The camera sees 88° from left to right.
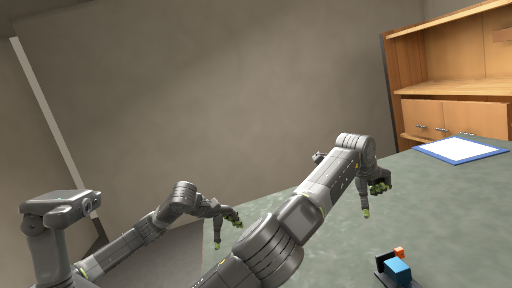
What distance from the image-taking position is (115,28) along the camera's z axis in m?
2.741

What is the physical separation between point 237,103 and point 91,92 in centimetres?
154.6

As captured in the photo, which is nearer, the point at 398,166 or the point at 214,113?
the point at 398,166

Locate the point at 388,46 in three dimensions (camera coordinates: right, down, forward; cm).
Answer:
(126.8, -93.3, 255.9)

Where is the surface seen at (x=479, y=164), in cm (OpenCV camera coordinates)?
(108.1, 9.9, 129.3)

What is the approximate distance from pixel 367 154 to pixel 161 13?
9.462 ft

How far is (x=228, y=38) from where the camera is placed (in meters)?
2.942

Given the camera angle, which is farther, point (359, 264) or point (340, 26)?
point (340, 26)

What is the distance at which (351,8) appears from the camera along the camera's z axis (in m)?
3.104

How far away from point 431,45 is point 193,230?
311.4 centimetres

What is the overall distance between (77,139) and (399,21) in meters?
3.942

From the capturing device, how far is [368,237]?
1.004 m

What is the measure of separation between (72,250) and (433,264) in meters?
3.509

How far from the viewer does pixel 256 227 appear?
43.7 centimetres

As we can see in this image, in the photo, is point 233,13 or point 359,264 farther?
point 233,13

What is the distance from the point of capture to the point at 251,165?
326.3 centimetres

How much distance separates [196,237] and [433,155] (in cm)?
235.7

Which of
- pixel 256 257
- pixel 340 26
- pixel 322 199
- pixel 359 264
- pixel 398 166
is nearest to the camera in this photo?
pixel 256 257

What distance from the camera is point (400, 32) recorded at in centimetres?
234.2

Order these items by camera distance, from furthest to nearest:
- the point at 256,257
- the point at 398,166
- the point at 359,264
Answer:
1. the point at 398,166
2. the point at 359,264
3. the point at 256,257

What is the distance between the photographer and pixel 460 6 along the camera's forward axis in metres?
2.810

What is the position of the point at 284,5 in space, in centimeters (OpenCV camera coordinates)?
(31.7, -154.0, 297.4)

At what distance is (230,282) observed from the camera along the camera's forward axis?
0.422 meters
